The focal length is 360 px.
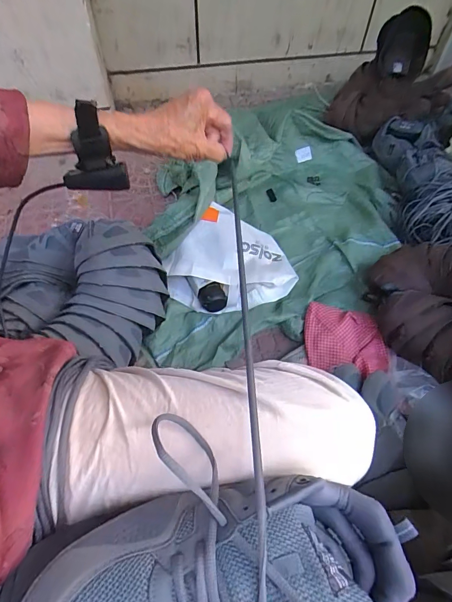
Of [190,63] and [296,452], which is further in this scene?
[190,63]

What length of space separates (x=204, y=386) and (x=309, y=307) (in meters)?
0.546

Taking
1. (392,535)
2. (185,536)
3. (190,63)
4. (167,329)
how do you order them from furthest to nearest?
(190,63) → (167,329) → (392,535) → (185,536)

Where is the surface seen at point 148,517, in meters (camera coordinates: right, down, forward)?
(-0.054, 0.152, 0.250)

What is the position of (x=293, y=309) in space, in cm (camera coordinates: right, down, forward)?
(15.4, 1.9, 80.8)

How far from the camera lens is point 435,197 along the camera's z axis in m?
0.938

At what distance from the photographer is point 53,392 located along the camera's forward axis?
0.295 meters

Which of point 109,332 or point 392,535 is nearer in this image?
point 392,535

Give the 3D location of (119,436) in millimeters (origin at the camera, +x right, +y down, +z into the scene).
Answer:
(-85, 108, 281)

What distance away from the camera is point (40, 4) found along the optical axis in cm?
74.4

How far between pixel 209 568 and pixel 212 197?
30.67 inches

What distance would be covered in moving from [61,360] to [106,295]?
364 millimetres

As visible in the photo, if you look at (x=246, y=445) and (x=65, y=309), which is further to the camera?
(x=65, y=309)

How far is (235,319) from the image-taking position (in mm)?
808

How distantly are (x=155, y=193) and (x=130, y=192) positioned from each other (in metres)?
0.074

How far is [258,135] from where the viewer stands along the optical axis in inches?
37.97

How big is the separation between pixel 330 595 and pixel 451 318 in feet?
2.093

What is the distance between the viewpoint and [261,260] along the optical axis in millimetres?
864

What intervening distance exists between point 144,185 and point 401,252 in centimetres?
71.7

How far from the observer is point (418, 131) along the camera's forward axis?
1081mm

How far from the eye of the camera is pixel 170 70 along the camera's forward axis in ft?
3.759

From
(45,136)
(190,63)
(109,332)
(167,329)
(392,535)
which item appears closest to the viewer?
(392,535)

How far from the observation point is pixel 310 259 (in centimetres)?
93.6
